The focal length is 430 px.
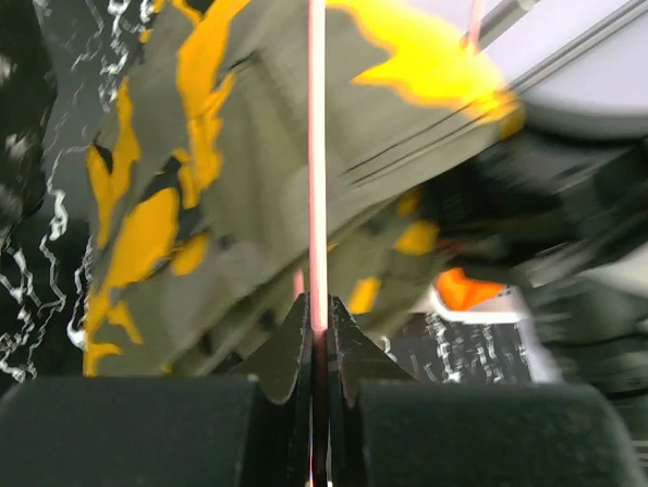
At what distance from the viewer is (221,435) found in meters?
0.031

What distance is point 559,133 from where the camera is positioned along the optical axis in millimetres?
154

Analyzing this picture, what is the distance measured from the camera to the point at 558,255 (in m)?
0.147

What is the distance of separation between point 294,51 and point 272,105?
0.024 metres

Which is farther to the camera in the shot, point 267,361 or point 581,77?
point 581,77

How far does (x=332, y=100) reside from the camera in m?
0.184

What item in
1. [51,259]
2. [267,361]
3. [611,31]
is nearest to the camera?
[267,361]

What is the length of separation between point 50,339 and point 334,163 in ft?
1.150

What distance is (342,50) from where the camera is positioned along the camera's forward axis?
190 millimetres

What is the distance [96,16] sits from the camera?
20.99 inches

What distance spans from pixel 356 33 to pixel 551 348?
0.159 metres

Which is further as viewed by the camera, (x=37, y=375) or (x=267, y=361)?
(x=37, y=375)

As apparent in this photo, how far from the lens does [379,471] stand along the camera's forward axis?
0.101 feet

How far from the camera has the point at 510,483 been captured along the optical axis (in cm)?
2.9

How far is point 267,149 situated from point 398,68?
66mm

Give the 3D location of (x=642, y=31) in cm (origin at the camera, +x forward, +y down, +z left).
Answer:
(77.2, -38.9, -58.3)

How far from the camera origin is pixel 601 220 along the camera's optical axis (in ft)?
0.447

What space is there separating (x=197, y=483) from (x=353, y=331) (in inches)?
3.22

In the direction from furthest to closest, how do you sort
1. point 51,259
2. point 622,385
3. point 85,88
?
1. point 85,88
2. point 51,259
3. point 622,385

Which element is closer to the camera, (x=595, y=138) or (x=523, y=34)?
(x=595, y=138)

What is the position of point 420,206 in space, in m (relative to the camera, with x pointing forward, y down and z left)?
(0.210, -0.018, -0.048)

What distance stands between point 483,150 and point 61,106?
18.66 inches

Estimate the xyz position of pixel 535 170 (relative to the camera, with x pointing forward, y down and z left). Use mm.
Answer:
(152, -26, -76)
